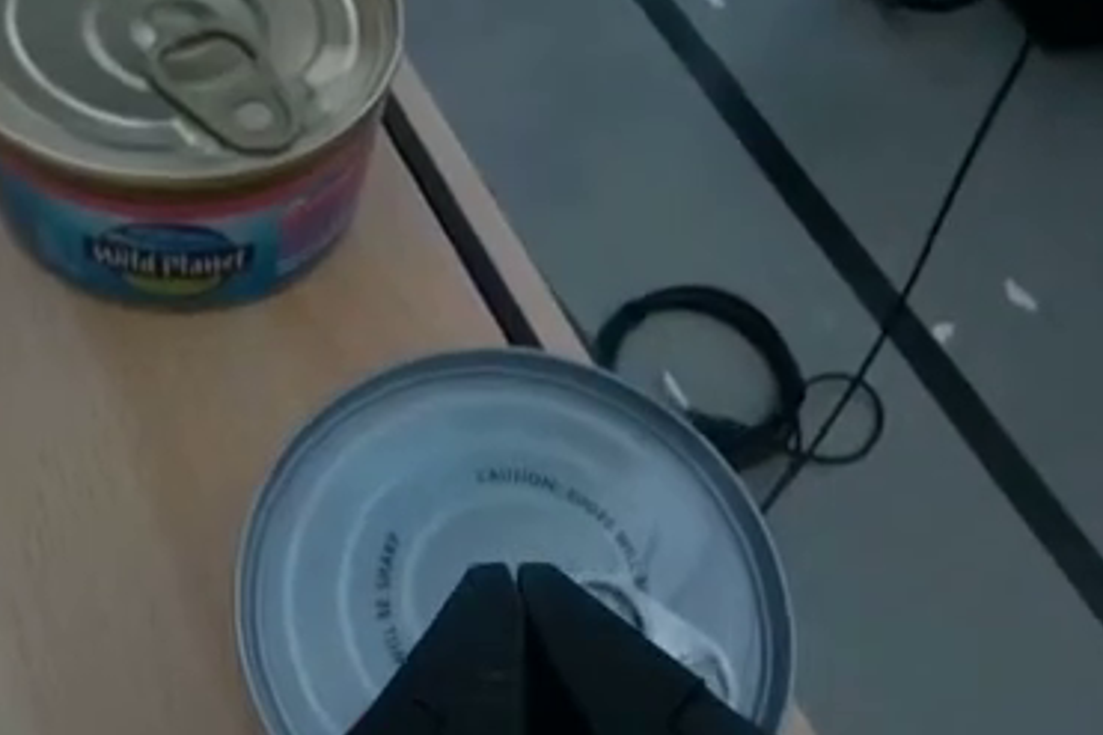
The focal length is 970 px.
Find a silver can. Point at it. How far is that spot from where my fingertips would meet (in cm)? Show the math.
Where the fingertips would meet: pixel (510, 610), depth: about 10.9 cm
Silver can: pixel (489, 456), depth: about 15.8 cm
Forward = object depth - fingertip depth = 15.8 - 10.9 = 4.9 cm
Right of the fingertips: about 0.1 cm
Down from the fingertips: about -1.7 cm
Straight-line distance = sqrt(forward^2 + right^2 + down^2) = sqrt(4.9^2 + 0.1^2 + (-1.7)^2) = 5.2 cm
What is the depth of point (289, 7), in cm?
18.2
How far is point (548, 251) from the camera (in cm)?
130.6
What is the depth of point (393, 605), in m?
0.144
